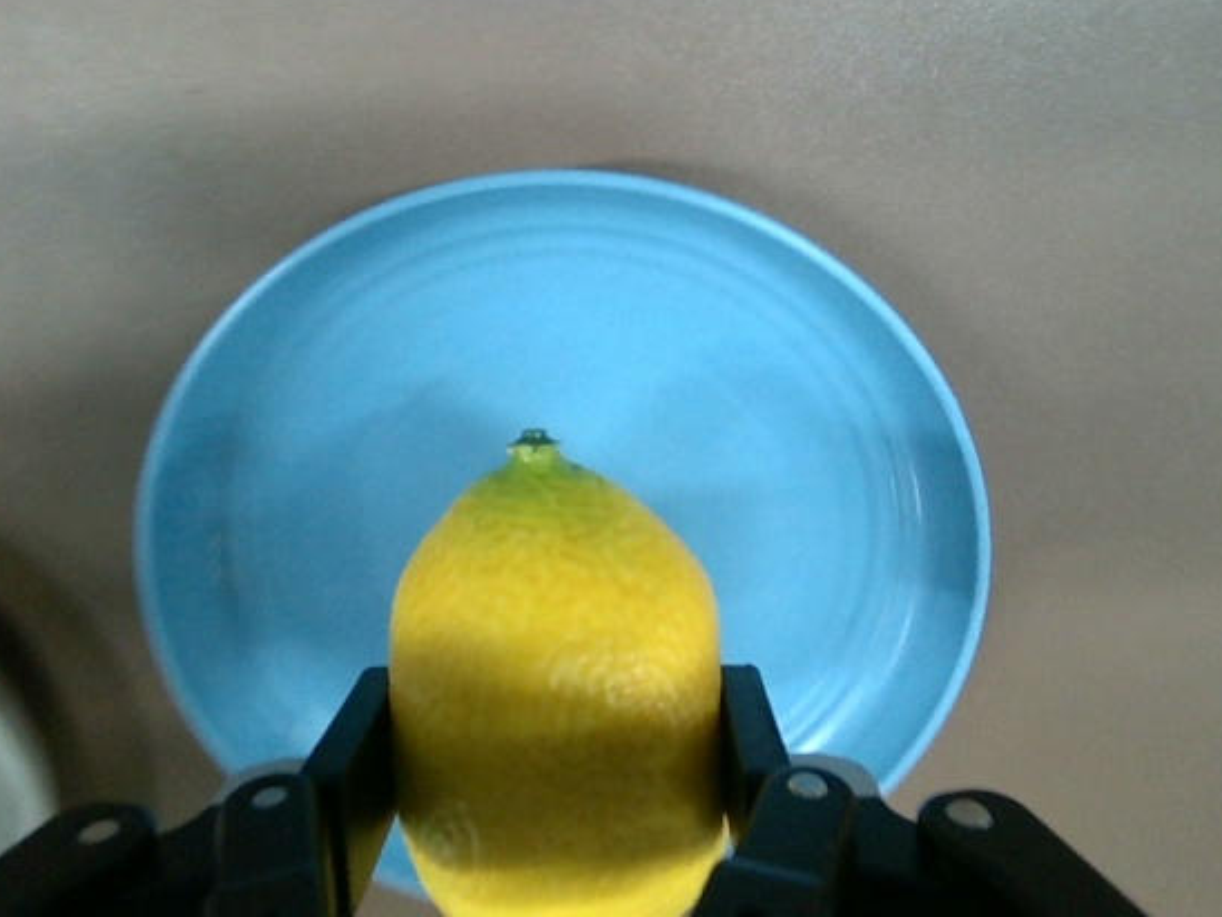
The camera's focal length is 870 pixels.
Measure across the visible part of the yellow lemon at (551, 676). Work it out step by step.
Physical size: about 5.4 cm
Edges: (388, 685), (718, 667)
Apparent size = sqrt((718 - 388)^2 + (685 - 667)^2) = 330 px
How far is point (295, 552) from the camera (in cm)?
22.0
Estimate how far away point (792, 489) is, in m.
0.214
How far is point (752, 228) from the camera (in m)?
0.187
